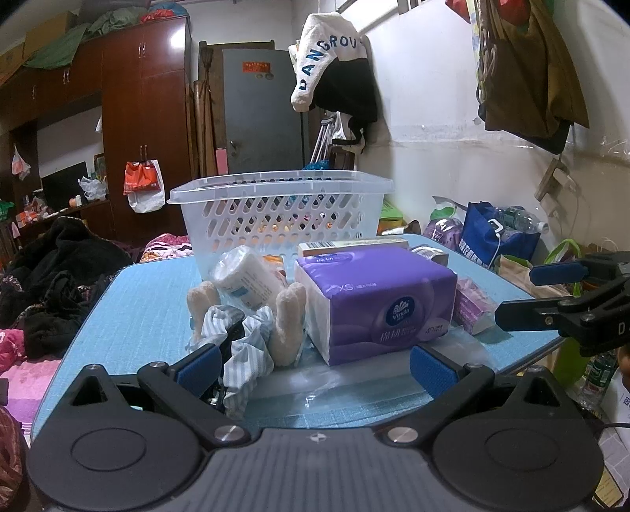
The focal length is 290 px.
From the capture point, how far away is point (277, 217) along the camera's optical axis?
0.346 metres

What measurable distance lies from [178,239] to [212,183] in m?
0.990

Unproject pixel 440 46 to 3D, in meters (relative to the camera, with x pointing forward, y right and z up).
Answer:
(0.819, 0.505, 0.942)

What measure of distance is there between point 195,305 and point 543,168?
3.022 ft

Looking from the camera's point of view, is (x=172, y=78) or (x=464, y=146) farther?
(x=172, y=78)

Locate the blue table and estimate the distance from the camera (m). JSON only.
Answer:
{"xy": [138, 307], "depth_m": 0.324}

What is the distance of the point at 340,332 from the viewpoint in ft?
0.692

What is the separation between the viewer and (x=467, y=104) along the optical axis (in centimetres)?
82.1

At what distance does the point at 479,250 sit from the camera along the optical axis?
764mm

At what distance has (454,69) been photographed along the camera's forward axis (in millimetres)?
812

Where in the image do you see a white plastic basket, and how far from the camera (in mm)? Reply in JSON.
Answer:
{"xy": [284, 205], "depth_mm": 338}

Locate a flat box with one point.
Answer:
(351, 246)

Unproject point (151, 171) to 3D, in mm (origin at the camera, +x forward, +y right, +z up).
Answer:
(2024, -1353, 896)

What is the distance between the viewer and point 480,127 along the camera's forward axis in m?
0.806

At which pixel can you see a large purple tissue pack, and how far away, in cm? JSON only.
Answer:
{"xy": [374, 303], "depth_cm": 21.2}

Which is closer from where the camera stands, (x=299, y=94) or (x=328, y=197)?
(x=328, y=197)

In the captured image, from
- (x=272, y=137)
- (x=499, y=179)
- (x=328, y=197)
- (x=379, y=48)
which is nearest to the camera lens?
(x=328, y=197)

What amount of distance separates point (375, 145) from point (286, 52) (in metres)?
1.801

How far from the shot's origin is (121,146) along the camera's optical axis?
74.42 inches

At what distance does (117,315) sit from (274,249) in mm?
220

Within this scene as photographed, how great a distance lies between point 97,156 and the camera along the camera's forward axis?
2180 mm
